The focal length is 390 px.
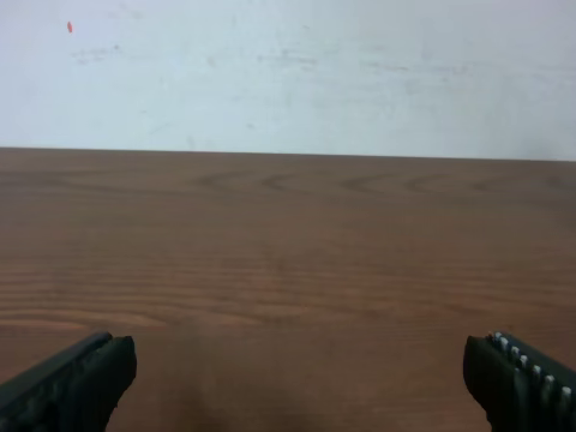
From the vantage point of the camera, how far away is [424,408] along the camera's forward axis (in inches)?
10.33

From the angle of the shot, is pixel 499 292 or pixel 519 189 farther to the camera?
pixel 519 189

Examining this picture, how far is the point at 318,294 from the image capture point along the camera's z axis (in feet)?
1.157

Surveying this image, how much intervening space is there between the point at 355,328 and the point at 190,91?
40.8cm

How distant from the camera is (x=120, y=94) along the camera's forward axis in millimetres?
552

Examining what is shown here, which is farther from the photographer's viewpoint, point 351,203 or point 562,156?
point 562,156

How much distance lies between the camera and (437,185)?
1.830 ft

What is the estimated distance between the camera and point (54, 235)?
0.404 meters

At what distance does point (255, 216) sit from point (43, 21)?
0.368 meters

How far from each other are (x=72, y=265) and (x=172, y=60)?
31.1 centimetres

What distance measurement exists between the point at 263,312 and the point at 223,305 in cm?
3.5

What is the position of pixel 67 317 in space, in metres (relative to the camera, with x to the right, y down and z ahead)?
(-0.174, 0.080, 0.314)

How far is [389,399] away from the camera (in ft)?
0.877

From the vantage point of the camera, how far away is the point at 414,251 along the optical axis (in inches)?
16.44

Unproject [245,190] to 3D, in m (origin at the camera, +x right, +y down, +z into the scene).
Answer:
(-0.055, -0.033, 0.508)

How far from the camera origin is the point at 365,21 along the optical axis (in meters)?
0.530

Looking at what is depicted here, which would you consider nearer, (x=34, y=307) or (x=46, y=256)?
(x=34, y=307)

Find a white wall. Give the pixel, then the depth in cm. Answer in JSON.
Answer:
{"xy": [300, 72], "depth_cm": 55.8}
